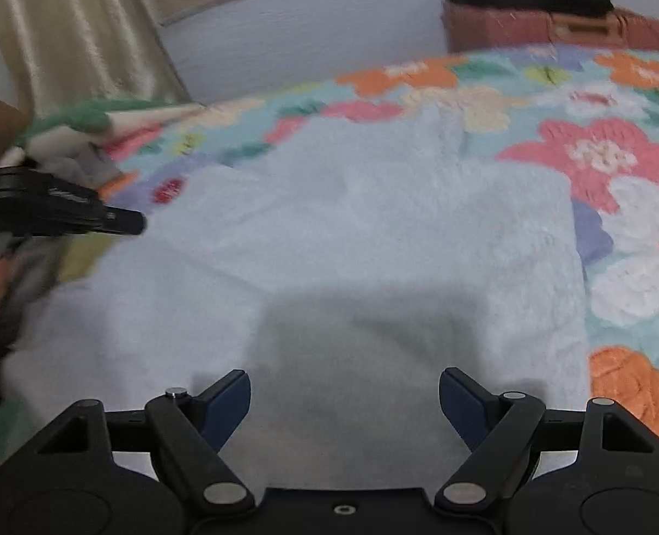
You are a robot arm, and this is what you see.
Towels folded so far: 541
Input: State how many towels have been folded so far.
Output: So far, 541 towels have been folded.
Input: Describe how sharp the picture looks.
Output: Somewhat soft and blurry
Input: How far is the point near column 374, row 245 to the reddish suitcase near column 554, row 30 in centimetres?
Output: 60.8 centimetres
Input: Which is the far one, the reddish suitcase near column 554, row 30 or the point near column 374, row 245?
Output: The reddish suitcase
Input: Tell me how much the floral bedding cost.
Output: Can't tell from the photo
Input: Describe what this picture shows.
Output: A white cloth lies spread over colorful floral bedding, with black gripper jaws in the foreground and a reddish case in the background.
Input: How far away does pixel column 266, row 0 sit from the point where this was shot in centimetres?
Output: 79.6 centimetres
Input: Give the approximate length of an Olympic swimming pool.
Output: 50 metres
